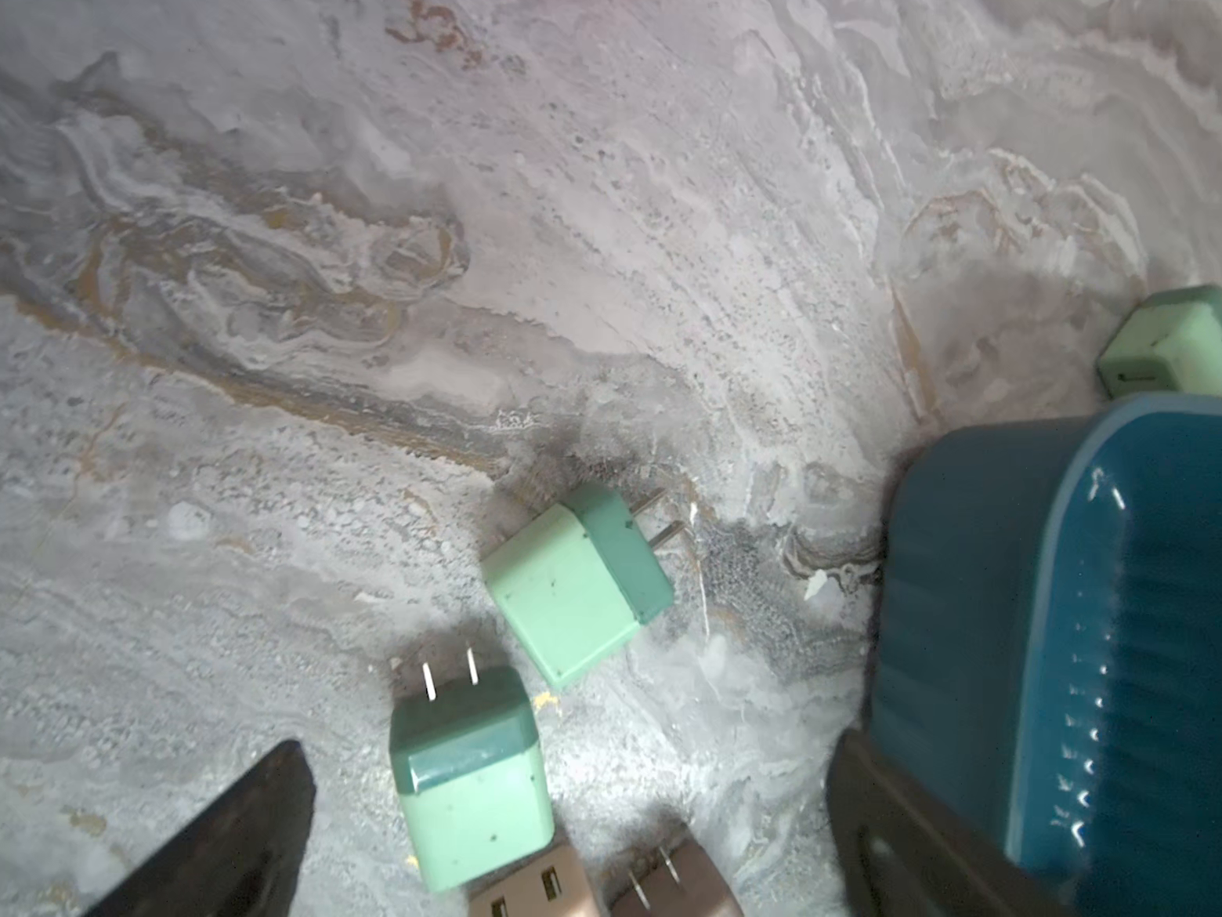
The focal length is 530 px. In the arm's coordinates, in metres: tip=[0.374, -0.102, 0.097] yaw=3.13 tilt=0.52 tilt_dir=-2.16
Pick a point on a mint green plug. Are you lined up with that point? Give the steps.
Mint green plug: at (1180, 346)
Spot straight below the gripper: (511, 636)
Gap right in the image ≈ 0.281 m
Gap up in the image ≈ 0.085 m
Image right, in the arm's axes = (cos(yaw), sin(yaw)) = (cos(3.13), sin(3.13)) = (-1.000, 0.012)
Image up, in the arm's axes = (-sin(yaw), cos(yaw)) = (-0.012, -1.000)
Move = gap right × image right + gap up × image up = 0.281 × (-1.000, 0.012) + 0.085 × (-0.012, -1.000) = (-0.282, -0.082) m
Goal = tip + move = (0.374, -0.102) + (-0.282, -0.082) = (0.092, -0.184) m
Length of the move = √((-0.282)² + (-0.082)²) = 0.294 m
Lined up (within 0.02 m)? 0.294 ≥ 0.02, so no
